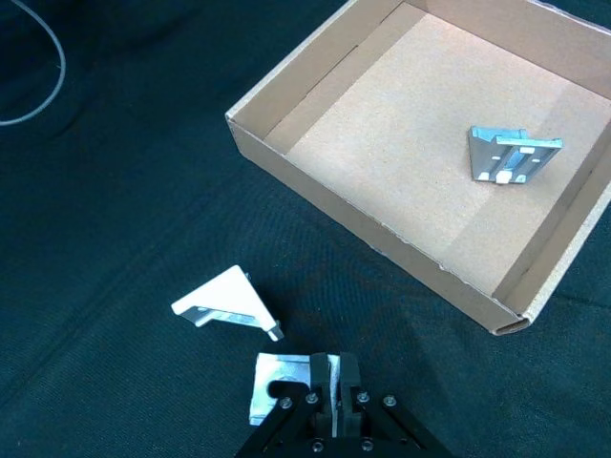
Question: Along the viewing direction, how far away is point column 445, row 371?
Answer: 202 millimeters

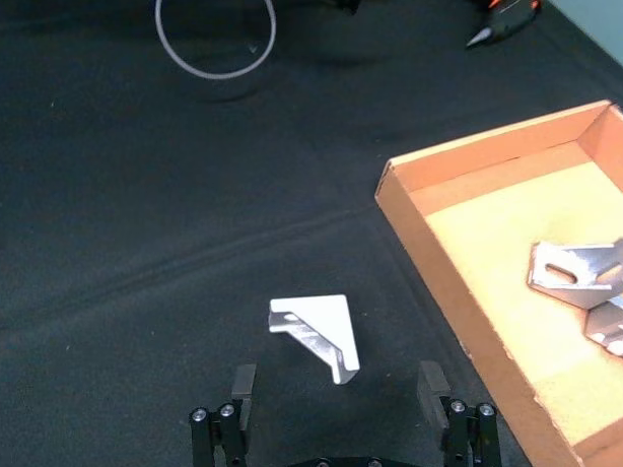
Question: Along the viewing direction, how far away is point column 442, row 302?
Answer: 242 millimeters

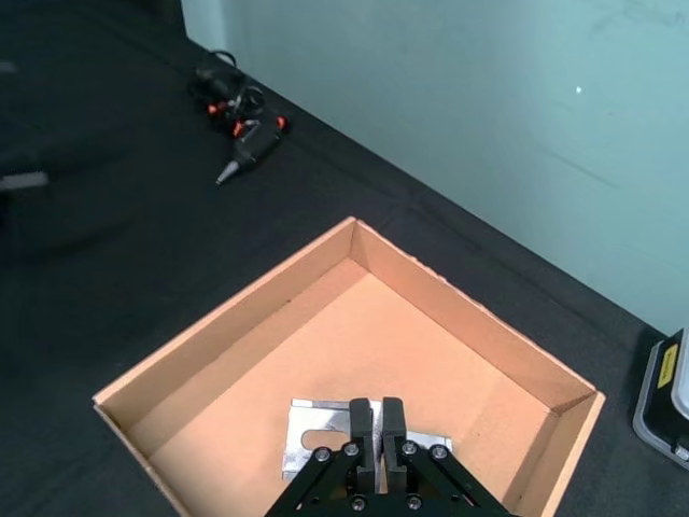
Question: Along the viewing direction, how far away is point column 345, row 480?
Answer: 125 millimeters

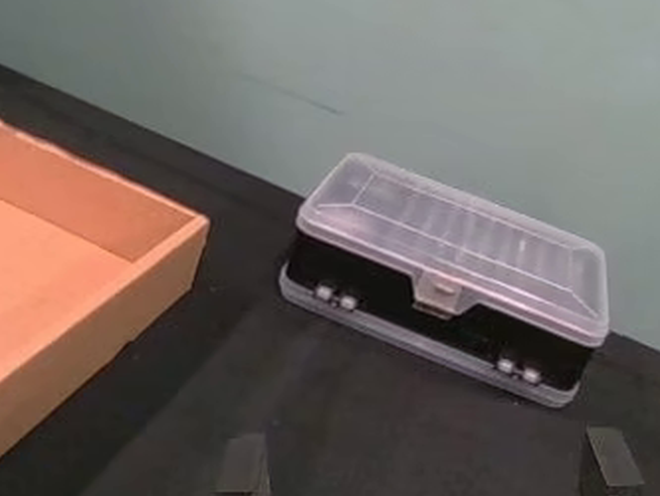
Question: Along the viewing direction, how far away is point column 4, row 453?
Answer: 274 millimeters

